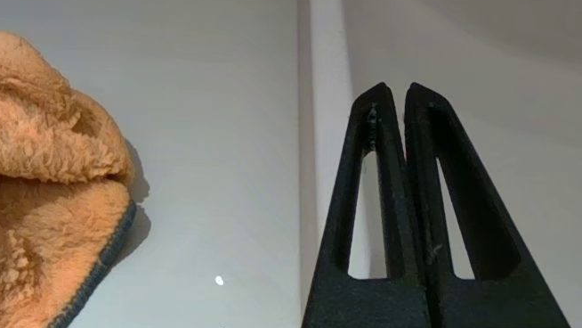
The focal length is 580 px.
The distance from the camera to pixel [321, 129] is 20.0 centimeters.
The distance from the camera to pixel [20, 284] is 21.5 centimeters.
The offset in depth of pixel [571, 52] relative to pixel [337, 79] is 18.0 centimeters.
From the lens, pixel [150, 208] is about 27.0 centimeters away.
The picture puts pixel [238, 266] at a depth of 24.7 centimeters.
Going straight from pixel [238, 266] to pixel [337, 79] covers 8.9 centimeters.
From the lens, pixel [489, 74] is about 38.1 centimeters away.
